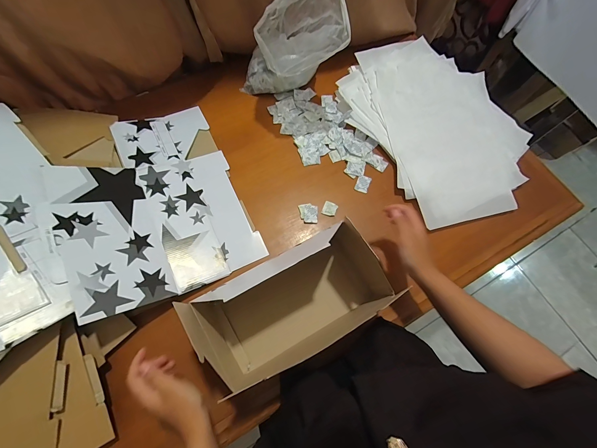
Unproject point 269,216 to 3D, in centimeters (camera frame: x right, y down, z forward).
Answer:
(-6.3, -1.7, 57.6)

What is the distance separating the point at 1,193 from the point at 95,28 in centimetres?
34.6

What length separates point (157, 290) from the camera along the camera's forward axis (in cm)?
46.8

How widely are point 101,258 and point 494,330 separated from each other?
0.594 m

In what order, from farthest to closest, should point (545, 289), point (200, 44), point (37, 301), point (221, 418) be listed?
point (545, 289) → point (200, 44) → point (221, 418) → point (37, 301)

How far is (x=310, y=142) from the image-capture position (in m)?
0.628

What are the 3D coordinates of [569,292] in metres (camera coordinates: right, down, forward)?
(1.261, 0.317, 1.247)

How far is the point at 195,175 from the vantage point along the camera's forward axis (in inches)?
23.20

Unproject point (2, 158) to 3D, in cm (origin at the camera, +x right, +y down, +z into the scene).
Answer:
(-48.0, -10.6, 43.4)

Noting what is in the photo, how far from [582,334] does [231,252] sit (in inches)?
62.51

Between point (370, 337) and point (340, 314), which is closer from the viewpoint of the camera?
point (370, 337)

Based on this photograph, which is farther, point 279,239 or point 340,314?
point 279,239

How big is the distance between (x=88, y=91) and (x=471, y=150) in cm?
88.7

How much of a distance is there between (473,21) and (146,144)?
1.594 meters

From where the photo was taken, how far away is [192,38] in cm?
56.2

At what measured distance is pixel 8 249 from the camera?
38.1 cm

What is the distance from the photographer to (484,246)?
1.834 ft

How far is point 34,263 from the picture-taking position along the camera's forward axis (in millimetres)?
390

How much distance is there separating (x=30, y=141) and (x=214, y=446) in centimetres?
57.7

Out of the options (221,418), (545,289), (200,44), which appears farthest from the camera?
(545,289)

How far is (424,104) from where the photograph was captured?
627 millimetres

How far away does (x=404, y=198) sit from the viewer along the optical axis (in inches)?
22.95

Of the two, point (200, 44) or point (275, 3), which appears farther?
point (200, 44)
